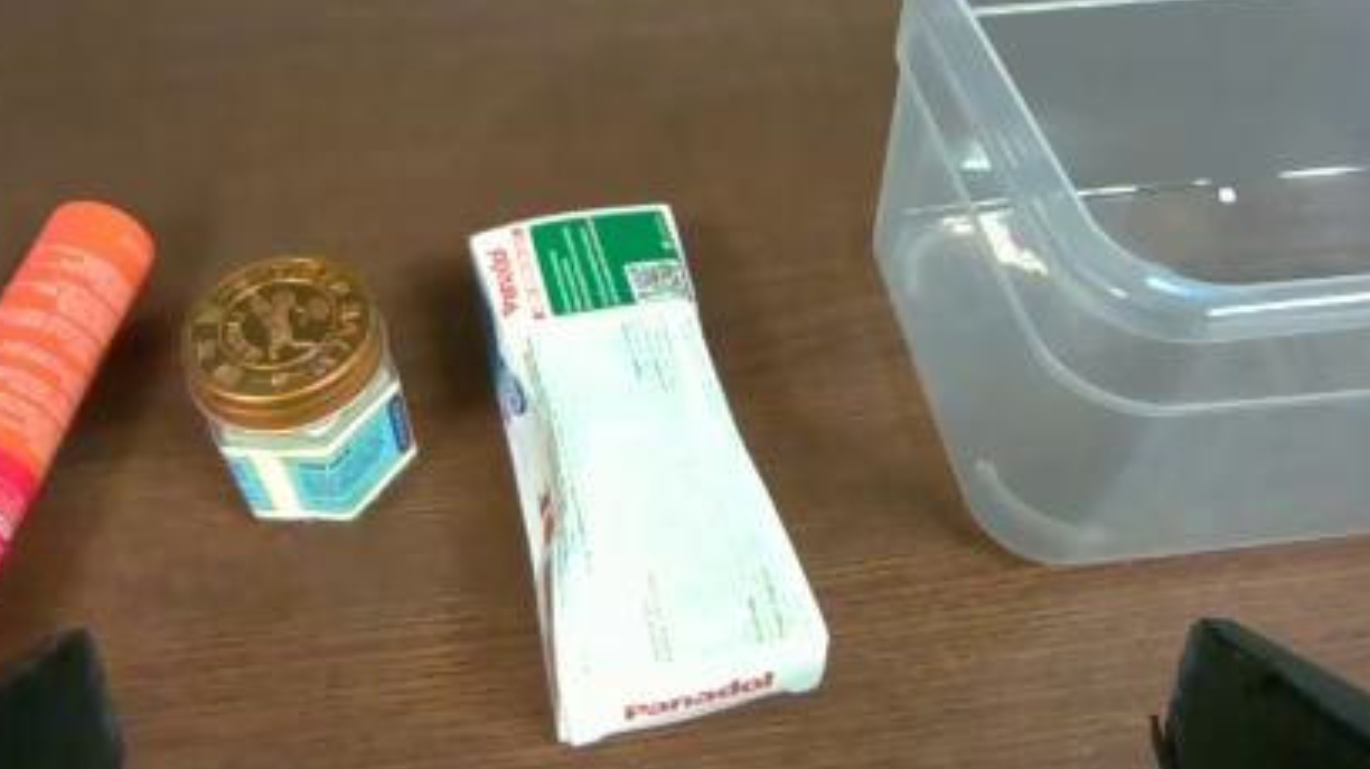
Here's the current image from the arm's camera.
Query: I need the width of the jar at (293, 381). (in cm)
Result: around 3.9 centimeters
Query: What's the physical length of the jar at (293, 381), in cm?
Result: around 6.0 centimeters
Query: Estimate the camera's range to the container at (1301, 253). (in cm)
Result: around 30.7 centimeters
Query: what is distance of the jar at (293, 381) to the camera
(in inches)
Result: around 8.5 inches
